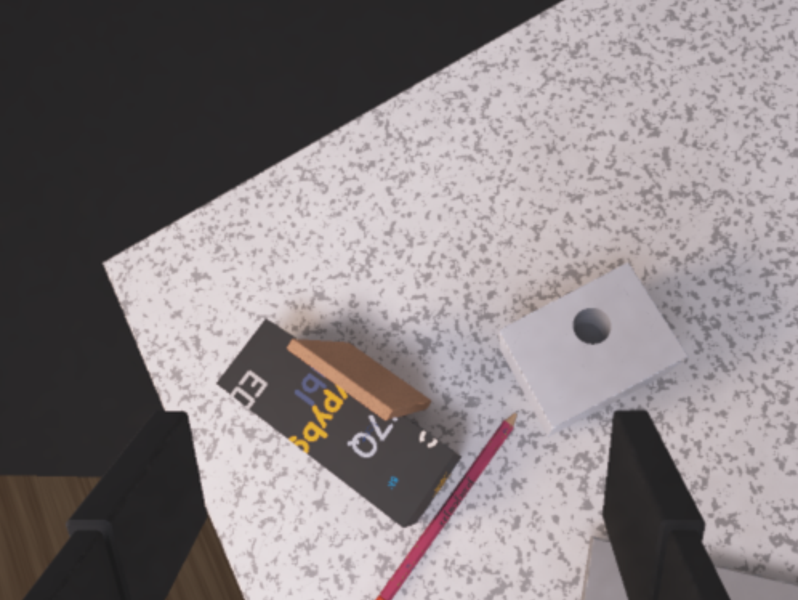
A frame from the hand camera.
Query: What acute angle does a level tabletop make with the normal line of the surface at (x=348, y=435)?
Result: 90°
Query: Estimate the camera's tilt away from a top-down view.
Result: 20°
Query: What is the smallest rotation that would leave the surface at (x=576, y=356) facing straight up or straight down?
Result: 0°
